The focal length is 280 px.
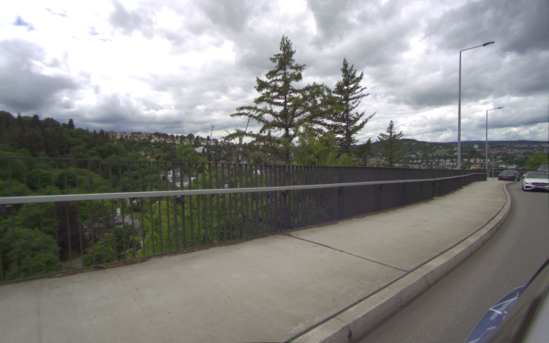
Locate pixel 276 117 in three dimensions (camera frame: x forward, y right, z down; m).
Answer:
(16.96, 0.31, -2.93)

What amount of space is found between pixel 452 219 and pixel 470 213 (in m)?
1.53

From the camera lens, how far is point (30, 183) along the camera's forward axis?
3.01 meters

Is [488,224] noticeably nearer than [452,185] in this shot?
Yes

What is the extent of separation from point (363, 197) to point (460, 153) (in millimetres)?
18878

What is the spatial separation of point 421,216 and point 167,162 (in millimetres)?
6781

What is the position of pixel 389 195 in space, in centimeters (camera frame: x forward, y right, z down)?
(888, 373, 83)

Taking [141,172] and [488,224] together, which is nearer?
[141,172]

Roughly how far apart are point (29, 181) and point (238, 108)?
14.7m

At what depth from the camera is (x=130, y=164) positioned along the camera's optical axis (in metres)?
3.79

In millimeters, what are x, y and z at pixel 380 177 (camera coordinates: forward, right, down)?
(8445, 3259, 250)

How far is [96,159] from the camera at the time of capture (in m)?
3.49

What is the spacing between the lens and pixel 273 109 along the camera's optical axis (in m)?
16.4

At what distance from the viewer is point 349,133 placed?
2276 centimetres

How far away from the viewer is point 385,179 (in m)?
8.38

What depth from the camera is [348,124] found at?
74.2 ft

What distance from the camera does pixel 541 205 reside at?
1222 centimetres

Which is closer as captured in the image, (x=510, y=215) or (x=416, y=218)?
(x=416, y=218)

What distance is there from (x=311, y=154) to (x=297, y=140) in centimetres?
77

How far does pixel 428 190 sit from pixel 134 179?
1173 centimetres

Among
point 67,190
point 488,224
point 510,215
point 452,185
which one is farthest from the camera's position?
point 452,185

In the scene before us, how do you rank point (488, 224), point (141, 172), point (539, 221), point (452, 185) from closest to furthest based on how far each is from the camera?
1. point (141, 172)
2. point (488, 224)
3. point (539, 221)
4. point (452, 185)

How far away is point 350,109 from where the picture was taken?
73.7 ft
